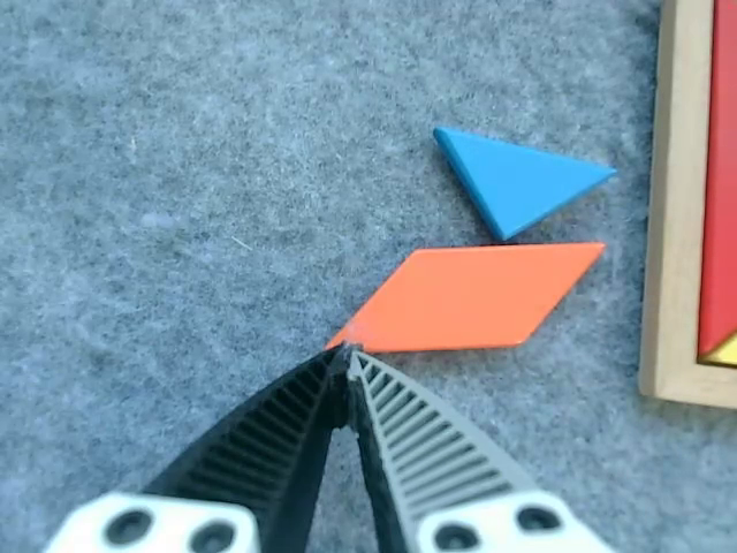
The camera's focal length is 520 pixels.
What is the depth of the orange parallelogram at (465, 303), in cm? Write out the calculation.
True size ≈ 2.5 cm
Edges: (463, 246), (467, 348)
Size in the image = √((467 - 463)² + (348 - 246)²) = 102 px
Depth = focal length · true size / size in the image = 520 · 2.5 / 102 = 12.7 cm
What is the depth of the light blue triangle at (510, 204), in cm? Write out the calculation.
True size ≈ 2.4 cm
Edges: (502, 239), (525, 146)
Size in the image = √((525 - 502)² + (239 - 146)²) = 96 px
Depth = focal length · true size / size in the image = 520 · 2.4 / 96 = 13.0 cm
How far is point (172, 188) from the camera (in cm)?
13.9
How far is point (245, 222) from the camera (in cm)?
13.8
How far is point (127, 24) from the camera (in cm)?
14.4
